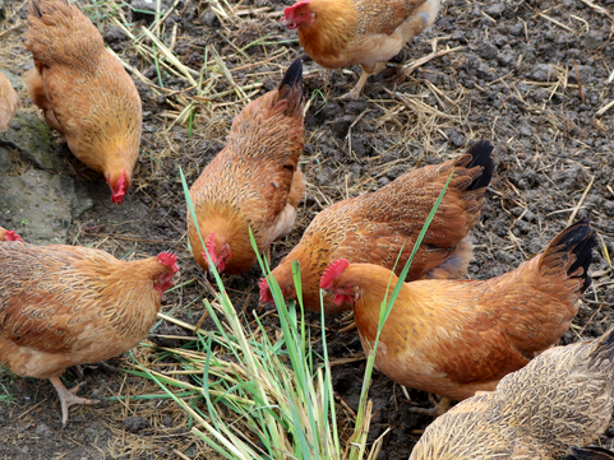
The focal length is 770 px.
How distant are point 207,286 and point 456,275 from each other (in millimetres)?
1370

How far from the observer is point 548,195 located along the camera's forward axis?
4466 mm

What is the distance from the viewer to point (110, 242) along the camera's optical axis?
4621mm

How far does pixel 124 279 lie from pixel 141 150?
1.43 meters

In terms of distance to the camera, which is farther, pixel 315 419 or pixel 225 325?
pixel 225 325

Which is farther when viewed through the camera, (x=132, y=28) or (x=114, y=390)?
(x=132, y=28)

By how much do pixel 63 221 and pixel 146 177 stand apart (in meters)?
0.55

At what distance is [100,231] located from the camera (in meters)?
4.71

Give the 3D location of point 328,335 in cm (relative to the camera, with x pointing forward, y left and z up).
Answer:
(419, -12, -57)

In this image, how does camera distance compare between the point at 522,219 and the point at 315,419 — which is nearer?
the point at 315,419

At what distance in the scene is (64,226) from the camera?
4.70 meters

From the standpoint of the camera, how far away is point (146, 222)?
476 cm

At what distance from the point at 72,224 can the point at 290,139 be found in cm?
140

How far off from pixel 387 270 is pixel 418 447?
805 millimetres

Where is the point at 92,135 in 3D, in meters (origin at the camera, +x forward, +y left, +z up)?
(4.62, 1.23, 0.55)

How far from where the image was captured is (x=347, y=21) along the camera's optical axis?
187 inches

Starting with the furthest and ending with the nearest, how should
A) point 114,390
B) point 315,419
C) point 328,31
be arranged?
point 328,31 → point 114,390 → point 315,419

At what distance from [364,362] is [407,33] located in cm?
228

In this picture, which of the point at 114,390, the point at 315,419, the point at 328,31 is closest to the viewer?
the point at 315,419

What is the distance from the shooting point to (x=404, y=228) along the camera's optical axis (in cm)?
395

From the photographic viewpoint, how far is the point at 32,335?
3.70 meters

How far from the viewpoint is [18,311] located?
3.70 meters

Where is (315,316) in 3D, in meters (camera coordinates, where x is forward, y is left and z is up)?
(4.03, -0.05, -0.45)
